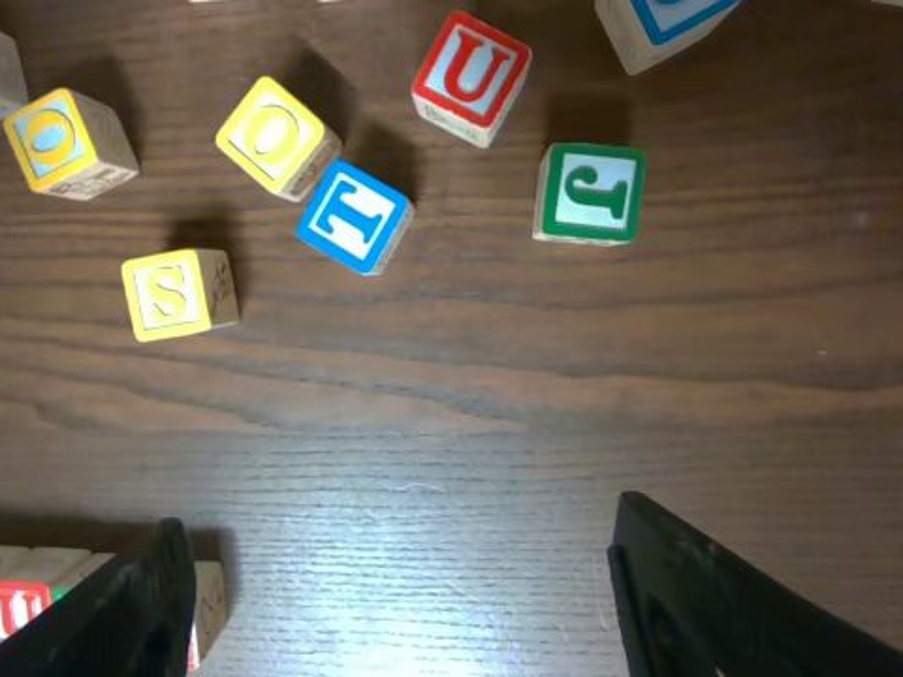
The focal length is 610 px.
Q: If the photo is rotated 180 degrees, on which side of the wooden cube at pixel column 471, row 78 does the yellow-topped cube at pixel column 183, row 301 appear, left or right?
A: right
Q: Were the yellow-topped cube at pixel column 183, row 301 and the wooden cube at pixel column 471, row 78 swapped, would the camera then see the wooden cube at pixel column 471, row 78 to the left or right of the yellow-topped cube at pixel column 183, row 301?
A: left
